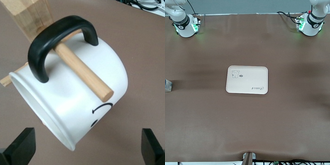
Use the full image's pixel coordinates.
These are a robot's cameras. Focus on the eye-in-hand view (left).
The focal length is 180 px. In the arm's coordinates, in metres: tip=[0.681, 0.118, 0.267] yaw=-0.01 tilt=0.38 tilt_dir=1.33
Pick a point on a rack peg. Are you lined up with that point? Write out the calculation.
Rack peg: at (80, 70)
Spot straight below the gripper: (88, 137)
Offset right in the picture ≈ -0.007 m
Offset up in the picture ≈ 0.047 m
Picture right, in the arm's axes = (cos(yaw), sin(yaw)) = (cos(-0.01), sin(-0.01)) = (1.000, -0.010)
Picture up, in the arm's axes = (-sin(yaw), cos(yaw)) = (0.010, 1.000)
Move = offset right × picture right + offset up × picture up = -0.007 × (1.000, -0.010) + 0.047 × (0.010, 1.000) = (-0.007, 0.047) m
Target = tip + move = (0.681, 0.118) + (-0.007, 0.047) = (0.674, 0.165) m
Length of the move = √((-0.007)² + 0.047²) = 0.048 m
Lined up (within 0.02 m)? 0.048 ≥ 0.02, so no
